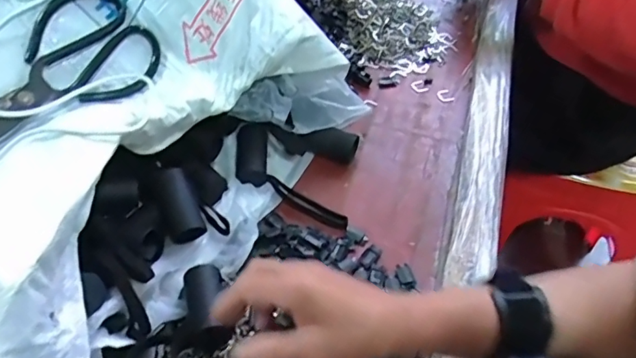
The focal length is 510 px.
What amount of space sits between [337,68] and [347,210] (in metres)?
0.146

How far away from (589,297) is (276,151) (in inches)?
12.81

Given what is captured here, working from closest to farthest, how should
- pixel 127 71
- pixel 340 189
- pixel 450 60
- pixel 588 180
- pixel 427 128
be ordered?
pixel 127 71, pixel 340 189, pixel 427 128, pixel 450 60, pixel 588 180

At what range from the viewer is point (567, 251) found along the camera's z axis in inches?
59.66

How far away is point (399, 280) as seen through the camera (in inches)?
17.69

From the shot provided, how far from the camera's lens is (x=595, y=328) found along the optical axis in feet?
1.093

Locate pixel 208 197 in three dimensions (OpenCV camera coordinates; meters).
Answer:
(-0.102, 0.018, 0.475)

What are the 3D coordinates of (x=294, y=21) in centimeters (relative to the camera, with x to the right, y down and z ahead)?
(-2.3, -15.4, 49.8)

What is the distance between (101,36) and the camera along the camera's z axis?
18.12 inches

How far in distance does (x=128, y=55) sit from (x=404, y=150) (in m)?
0.293

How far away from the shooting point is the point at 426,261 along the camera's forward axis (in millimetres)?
466

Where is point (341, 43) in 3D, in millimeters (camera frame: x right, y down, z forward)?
(31, -177, 667)

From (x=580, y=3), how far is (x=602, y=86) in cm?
14.6

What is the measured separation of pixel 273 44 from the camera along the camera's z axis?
47.4 cm

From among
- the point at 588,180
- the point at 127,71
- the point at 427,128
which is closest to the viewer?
the point at 127,71

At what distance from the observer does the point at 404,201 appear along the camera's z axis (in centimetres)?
50.5

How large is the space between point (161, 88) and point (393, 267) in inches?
10.31

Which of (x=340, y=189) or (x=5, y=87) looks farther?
(x=340, y=189)

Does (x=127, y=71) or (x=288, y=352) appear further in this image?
(x=127, y=71)

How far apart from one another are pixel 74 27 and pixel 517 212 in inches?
29.47

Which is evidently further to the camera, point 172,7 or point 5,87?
point 172,7

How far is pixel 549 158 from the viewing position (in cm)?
80.0

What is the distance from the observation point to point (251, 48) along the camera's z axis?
18.67 inches
